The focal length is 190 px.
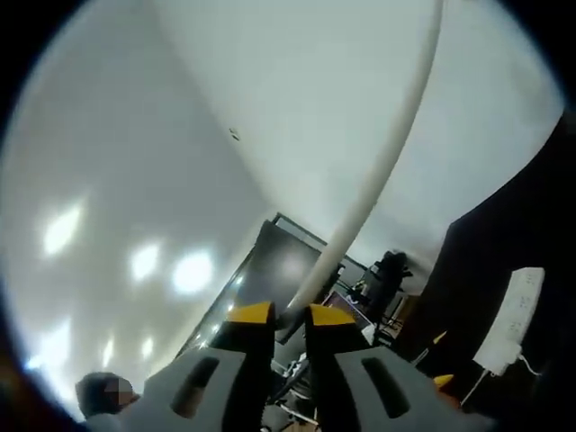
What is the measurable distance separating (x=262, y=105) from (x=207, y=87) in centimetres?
49.3

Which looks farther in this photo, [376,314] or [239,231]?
[239,231]

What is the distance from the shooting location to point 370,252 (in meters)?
1.890

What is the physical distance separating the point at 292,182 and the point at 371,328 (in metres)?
1.298

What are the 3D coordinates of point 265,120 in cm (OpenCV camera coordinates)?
(-13.7, -57.6, 101.5)

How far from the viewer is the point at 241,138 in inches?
55.97

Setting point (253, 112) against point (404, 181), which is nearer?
point (404, 181)

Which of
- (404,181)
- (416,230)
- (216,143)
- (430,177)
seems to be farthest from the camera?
(216,143)

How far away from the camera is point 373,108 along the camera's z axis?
1.750ft

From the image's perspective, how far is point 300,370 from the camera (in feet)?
5.383

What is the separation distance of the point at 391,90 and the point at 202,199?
1.744 m

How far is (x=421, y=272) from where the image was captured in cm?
138.3

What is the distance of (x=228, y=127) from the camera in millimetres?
1378

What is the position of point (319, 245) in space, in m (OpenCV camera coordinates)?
(0.444, 0.407, 2.818)

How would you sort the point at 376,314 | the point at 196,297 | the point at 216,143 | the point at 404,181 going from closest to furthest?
1. the point at 404,181
2. the point at 376,314
3. the point at 216,143
4. the point at 196,297

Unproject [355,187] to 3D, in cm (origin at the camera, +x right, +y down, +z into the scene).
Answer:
(39.1, -18.1, 108.3)

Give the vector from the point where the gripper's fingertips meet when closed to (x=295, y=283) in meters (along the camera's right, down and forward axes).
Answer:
(0.016, 0.226, 0.654)

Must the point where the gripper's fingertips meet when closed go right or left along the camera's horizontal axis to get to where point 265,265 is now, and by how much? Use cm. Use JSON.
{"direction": "left", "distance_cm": 11.5}

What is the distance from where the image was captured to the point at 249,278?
0.892m

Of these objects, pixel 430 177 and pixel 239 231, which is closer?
pixel 430 177

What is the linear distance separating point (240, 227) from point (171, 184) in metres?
1.278

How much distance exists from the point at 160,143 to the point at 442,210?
1.740m

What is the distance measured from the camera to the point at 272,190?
221.2cm

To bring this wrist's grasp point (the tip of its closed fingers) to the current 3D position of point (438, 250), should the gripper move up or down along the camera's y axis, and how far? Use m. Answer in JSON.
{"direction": "down", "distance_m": 0.155}

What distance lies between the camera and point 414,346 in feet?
1.417

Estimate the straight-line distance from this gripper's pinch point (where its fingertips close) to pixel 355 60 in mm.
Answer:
623

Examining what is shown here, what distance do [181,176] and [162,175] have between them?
0.610ft
